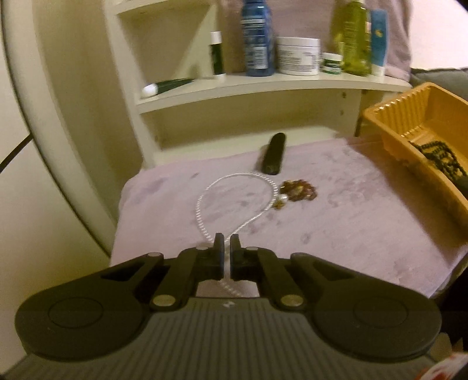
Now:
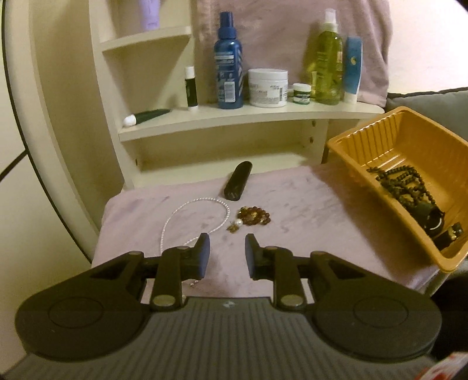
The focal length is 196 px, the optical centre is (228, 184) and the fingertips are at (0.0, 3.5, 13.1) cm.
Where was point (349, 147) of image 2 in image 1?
[384, 119]
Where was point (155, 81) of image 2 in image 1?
[176, 49]
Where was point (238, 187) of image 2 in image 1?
[275, 161]
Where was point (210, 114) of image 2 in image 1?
[239, 82]
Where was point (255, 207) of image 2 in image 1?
[301, 181]
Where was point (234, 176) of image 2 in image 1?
[270, 149]
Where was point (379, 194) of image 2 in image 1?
[423, 165]
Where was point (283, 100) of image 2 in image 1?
[316, 69]
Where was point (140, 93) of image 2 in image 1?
[159, 60]
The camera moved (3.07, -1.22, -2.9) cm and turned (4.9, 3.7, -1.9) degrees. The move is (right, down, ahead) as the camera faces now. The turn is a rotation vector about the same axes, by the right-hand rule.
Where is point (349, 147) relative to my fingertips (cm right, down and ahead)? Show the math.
Same point in image 1: (384, 119)
Lens distortion: too large to triangulate
Depth by eye ≈ 26.7 cm
Right of the camera ≈ 19.7 cm
Down from the camera ≈ -6.1 cm
From the fingertips = (right, down, depth) − fingertips = (19.7, -6.1, 26.7) − (0.0, 3.5, 13.1) = (19.7, -9.6, 13.6) cm
Between the fingers? no
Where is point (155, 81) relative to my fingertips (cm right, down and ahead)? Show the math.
Same point in image 1: (176, 49)
Lens distortion: too large to triangulate
Depth by eye ≈ 26.5 cm
Right of the camera ≈ -11.5 cm
Down from the camera ≈ -16.5 cm
From the fingertips = (right, down, depth) − fingertips = (-11.5, -16.5, 26.5) − (0.0, 3.5, 13.1) = (-11.5, -20.0, 13.4) cm
Between the fingers? no
